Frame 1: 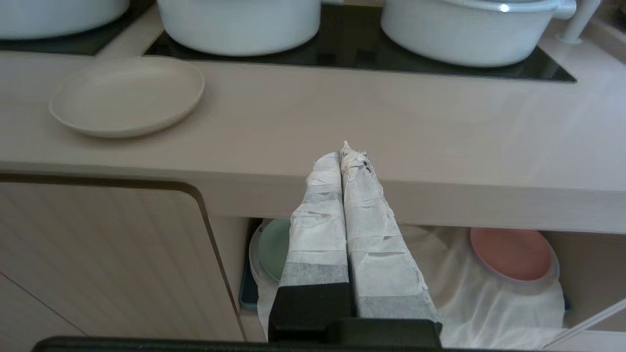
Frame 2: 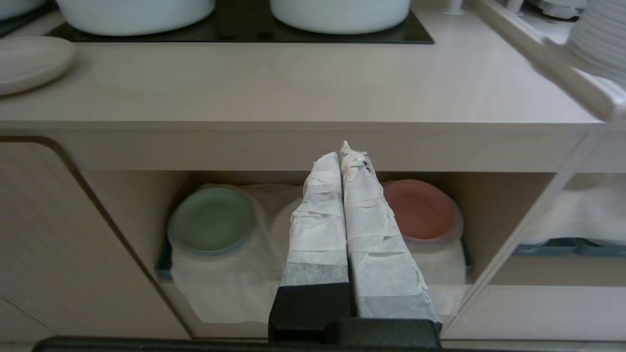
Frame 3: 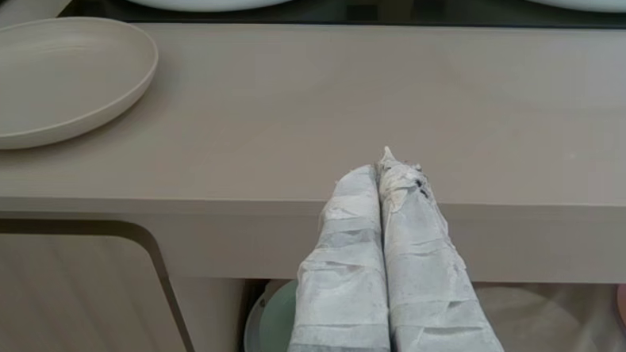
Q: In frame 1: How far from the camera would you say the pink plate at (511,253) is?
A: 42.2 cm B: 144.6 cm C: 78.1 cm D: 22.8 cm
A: C
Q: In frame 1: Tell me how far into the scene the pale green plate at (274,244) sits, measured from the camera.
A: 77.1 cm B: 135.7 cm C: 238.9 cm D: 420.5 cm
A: A
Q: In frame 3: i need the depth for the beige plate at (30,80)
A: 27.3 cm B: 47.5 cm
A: B
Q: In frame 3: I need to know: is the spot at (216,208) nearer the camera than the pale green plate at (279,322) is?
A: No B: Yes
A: B
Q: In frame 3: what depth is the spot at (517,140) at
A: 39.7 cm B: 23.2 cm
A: A
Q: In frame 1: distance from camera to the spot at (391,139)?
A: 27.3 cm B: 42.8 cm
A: B
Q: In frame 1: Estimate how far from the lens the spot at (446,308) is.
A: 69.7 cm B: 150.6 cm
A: A
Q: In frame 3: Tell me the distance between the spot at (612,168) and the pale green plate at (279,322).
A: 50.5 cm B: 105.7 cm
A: A
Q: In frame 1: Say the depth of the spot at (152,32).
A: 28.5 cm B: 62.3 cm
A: B
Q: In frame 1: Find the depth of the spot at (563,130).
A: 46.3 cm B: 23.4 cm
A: A
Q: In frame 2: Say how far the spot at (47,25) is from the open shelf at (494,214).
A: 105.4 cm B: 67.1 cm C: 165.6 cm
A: A
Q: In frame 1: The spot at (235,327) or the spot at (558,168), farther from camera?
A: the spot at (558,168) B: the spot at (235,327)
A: B
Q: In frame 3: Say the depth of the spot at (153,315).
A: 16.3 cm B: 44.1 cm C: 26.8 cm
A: B
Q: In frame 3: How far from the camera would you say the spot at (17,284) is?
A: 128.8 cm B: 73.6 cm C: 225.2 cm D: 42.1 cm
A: D
